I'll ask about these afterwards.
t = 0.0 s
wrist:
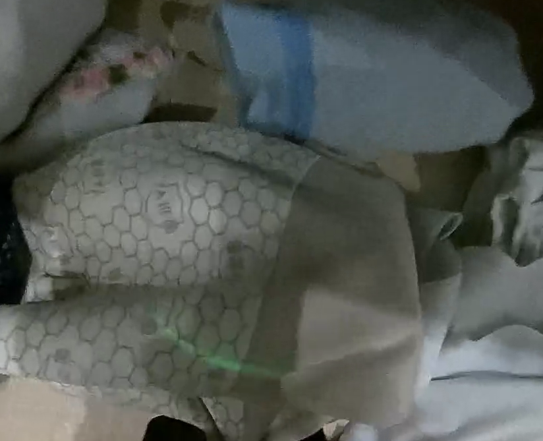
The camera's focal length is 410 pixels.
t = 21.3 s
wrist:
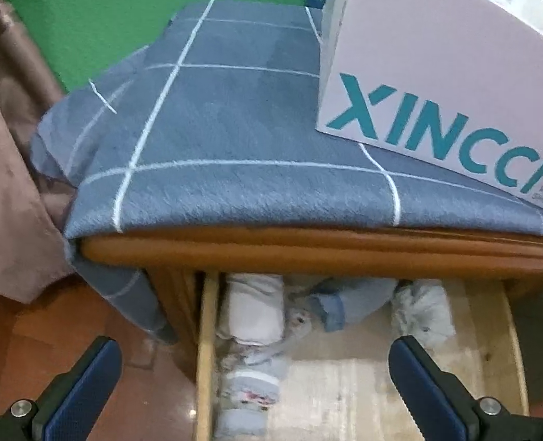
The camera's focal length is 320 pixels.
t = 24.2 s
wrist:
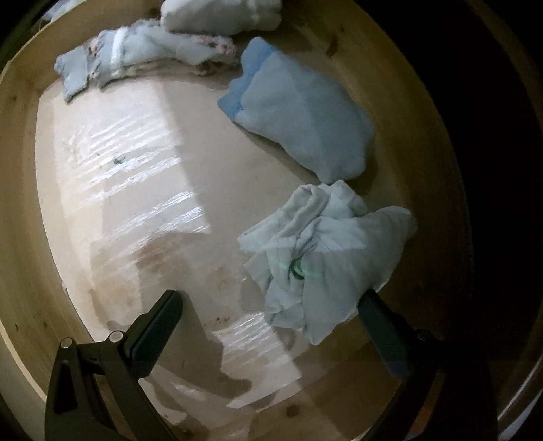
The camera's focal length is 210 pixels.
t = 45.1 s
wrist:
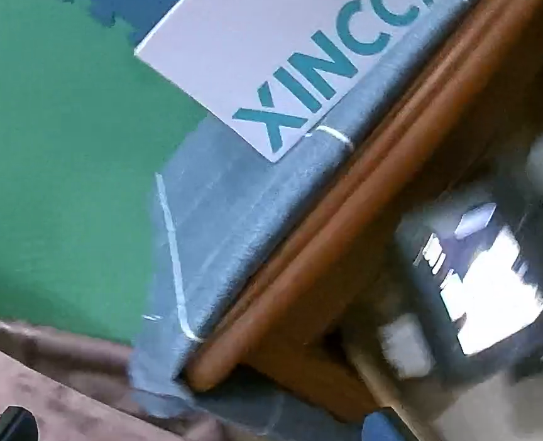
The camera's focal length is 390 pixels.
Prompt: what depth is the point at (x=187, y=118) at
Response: approx. 72.2 centimetres

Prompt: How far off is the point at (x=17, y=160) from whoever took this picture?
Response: approx. 62.0 centimetres

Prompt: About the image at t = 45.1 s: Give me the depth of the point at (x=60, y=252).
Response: approx. 73.7 centimetres

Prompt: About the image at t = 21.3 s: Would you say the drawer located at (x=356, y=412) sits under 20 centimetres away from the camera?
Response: no

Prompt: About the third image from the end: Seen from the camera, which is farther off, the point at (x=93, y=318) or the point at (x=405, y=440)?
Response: the point at (x=93, y=318)

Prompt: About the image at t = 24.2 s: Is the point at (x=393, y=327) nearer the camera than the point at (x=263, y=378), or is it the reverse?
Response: the point at (x=393, y=327)

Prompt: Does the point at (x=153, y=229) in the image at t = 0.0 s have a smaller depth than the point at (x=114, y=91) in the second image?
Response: yes

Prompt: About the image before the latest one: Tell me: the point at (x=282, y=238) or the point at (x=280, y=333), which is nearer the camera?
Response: the point at (x=282, y=238)

